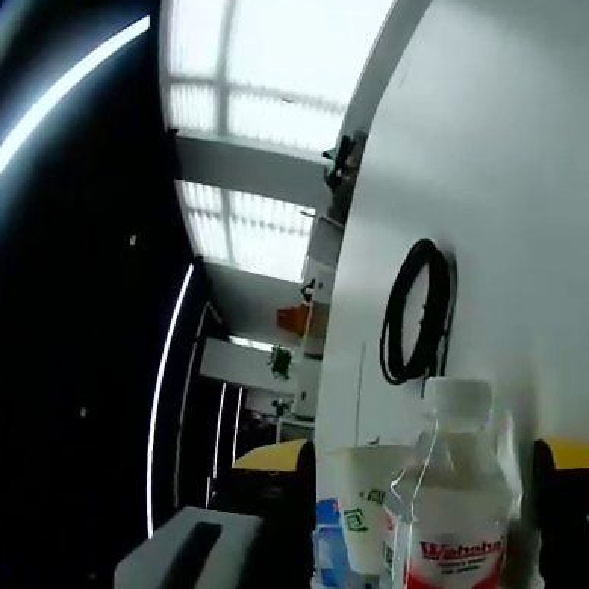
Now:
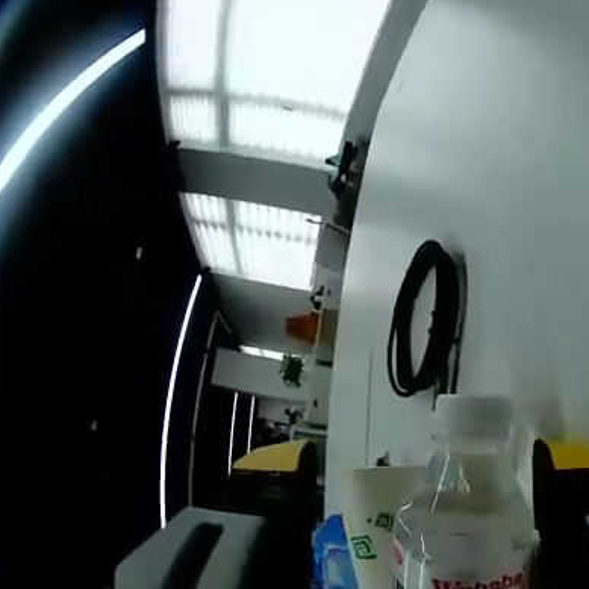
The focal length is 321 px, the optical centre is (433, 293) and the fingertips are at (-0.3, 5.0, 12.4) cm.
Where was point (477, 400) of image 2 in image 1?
[462, 383]
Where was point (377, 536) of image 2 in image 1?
[369, 510]
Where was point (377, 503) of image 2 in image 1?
[369, 479]
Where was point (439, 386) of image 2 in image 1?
[428, 374]
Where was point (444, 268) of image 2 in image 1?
[436, 265]
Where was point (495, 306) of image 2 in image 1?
[482, 302]
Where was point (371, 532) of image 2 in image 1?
[363, 505]
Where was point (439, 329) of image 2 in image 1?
[430, 321]
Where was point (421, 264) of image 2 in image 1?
[415, 261]
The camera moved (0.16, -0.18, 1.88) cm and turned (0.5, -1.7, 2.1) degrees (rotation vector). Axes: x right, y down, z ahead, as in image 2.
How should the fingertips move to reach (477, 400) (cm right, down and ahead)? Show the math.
Match in image 1: (462, 383)
Lens distortion: too large to triangulate
Depth ≈ 12.2 cm
Right of the camera ≈ 1.8 cm
Down from the camera ≈ 4.3 cm
Offset = (right, down, depth) - fingertips = (1.8, 4.3, 12.2) - (-0.3, 5.0, 12.4) = (2.1, -0.7, -0.2) cm
Between the fingers? maybe
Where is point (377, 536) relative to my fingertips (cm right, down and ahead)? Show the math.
Match in image 1: (369, 510)
Lens distortion: too large to triangulate
Depth ≈ 14.1 cm
Right of the camera ≈ -3.1 cm
Down from the camera ≈ 13.7 cm
Offset = (right, down, depth) - fingertips = (-3.1, 13.7, 14.1) - (-0.3, 5.0, 12.4) = (-2.8, 8.7, 1.7) cm
Between the fingers? no
